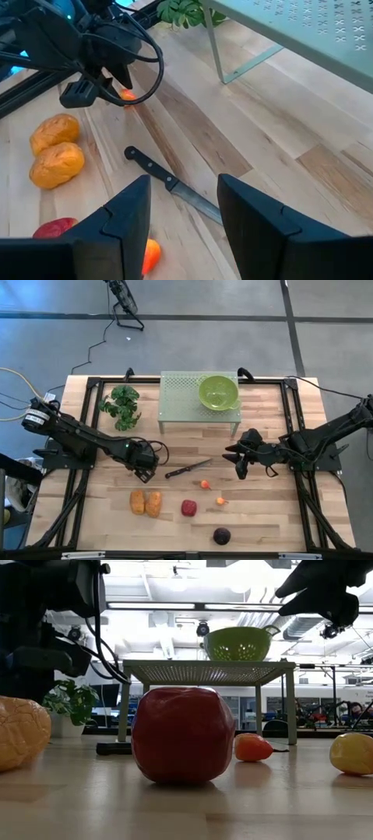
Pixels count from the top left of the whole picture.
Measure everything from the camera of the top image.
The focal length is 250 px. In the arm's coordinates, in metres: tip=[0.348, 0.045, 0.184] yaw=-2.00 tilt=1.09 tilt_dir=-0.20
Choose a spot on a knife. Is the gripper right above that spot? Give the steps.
Knife: at (171, 185)
Going straight down, the gripper lands at: (251, 273)
Error right in the picture ≈ -0.078 m
Error up in the picture ≈ 0.106 m
Picture right, in the arm's axes = (cos(yaw), sin(yaw)) = (cos(-2.00), sin(-2.00)) = (-0.416, -0.909)
Picture up, in the arm's axes = (-sin(yaw), cos(yaw)) = (0.909, -0.416)
Move = error right * picture right + error up * picture up = -0.078 * (-0.416, -0.909) + 0.106 * (0.909, -0.416) = (0.129, 0.027) m
Goal = tip + move = (0.348, 0.045) + (0.129, 0.027) = (0.477, 0.072) m
Distance to move = sqrt(0.129^2 + 0.027^2) = 0.132 m
Lined up (within 0.02 m)? 0.132 >= 0.02, so no
